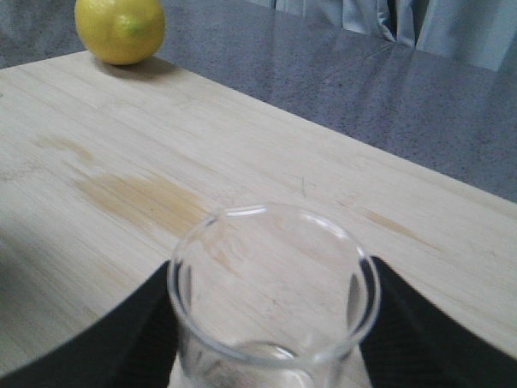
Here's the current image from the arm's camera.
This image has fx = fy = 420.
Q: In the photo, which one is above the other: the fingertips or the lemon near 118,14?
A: The lemon near 118,14
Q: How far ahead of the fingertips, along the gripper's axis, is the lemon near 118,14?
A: Roughly 22.1 cm
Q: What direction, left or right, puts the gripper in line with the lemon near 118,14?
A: Left
